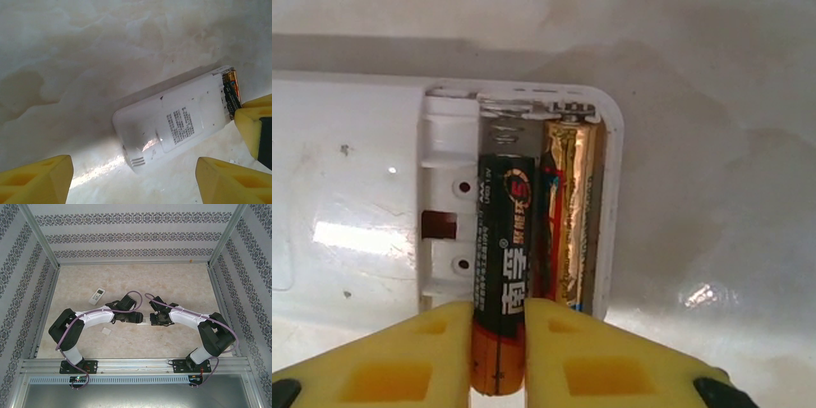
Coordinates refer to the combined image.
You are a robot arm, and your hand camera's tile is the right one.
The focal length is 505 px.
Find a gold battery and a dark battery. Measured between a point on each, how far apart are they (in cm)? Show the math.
Gold battery: at (574, 207), depth ≈ 9.2 cm
Dark battery: at (503, 233), depth ≈ 8.9 cm
Difference across the image ≈ 1.3 cm
Depth difference = 9.2 − 8.9 = 0.3 cm
Straight-line distance = √(difference across the image² + depth difference²) = √(1.3² + 0.3²) = 1.3 cm
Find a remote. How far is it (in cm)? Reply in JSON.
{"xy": [278, 194], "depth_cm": 9.7}
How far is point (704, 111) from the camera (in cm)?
9.8
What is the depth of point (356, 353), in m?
0.071
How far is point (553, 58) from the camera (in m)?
0.100
